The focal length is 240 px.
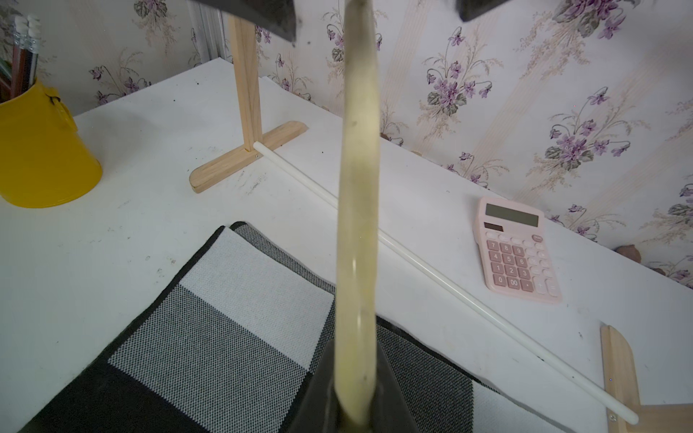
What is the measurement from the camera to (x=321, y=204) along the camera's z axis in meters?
0.380

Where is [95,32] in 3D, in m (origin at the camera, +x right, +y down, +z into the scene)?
(-0.422, -0.284, 0.403)

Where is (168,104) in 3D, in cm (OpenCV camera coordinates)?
(-32.7, -18.9, 44.1)

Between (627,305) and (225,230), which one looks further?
(627,305)

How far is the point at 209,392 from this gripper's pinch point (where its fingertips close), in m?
0.198

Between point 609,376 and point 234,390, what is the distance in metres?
0.443

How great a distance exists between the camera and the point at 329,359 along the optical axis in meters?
0.082

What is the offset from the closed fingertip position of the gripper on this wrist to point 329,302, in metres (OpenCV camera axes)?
(-0.023, 0.044, 0.188)

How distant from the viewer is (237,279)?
277mm

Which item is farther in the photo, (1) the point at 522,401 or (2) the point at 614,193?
(2) the point at 614,193

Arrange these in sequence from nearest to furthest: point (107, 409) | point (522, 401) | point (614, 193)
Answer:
point (107, 409) → point (522, 401) → point (614, 193)

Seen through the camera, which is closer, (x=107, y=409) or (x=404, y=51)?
(x=107, y=409)

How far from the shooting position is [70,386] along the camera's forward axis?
0.653 ft

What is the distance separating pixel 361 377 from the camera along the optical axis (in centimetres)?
6.4

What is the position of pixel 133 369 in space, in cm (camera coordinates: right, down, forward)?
(-19.0, 12.6, 21.4)

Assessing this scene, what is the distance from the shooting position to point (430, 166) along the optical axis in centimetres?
49.9

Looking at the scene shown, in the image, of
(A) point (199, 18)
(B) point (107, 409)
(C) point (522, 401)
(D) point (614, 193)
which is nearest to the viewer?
(B) point (107, 409)

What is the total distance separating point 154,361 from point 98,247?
0.495 feet

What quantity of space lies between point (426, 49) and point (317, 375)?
0.502m

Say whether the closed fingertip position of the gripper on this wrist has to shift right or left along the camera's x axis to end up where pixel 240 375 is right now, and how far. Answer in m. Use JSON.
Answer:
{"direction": "left", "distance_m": 0.102}

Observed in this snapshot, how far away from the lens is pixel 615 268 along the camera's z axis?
0.436 metres

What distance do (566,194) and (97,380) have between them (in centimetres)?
71.1

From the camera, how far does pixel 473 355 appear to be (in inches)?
11.49

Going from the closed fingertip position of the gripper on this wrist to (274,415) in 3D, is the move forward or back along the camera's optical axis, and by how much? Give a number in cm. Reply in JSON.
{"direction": "forward", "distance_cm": 12.1}

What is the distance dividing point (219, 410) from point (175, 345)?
0.231 ft

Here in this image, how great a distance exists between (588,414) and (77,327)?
54.8cm

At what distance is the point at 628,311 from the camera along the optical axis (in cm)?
38.2
